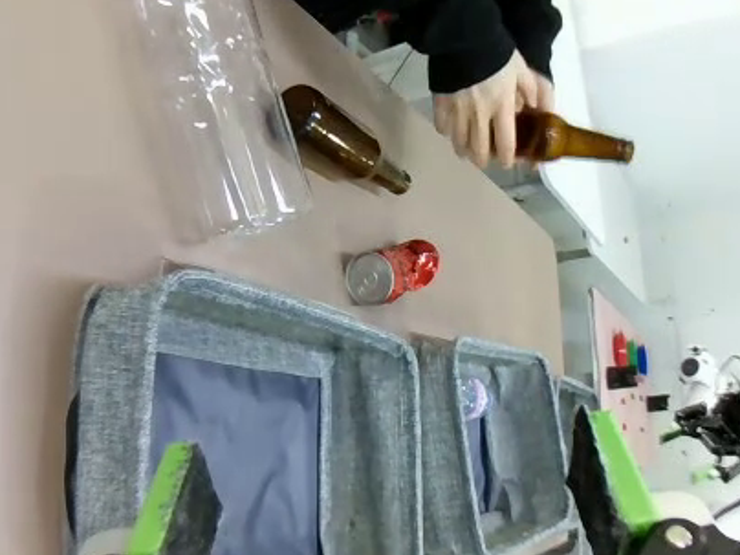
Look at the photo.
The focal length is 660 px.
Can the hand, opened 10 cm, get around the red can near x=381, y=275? Yes
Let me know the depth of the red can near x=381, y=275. 24.2 in
